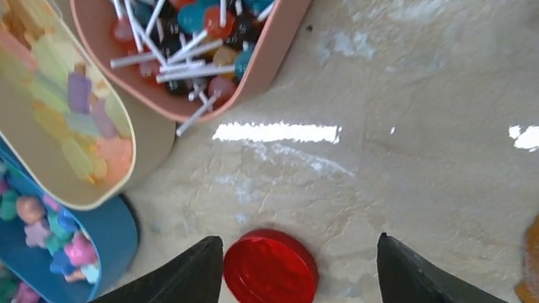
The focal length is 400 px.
Question: Which side of the beige tray @ (45,92) do I nudge, right or left, so it ends up closer to the middle of the image?
Answer: left

Question: Is the horizontal gap from the blue tray @ (30,244) to the right edge bigger than half the image width?
Answer: yes

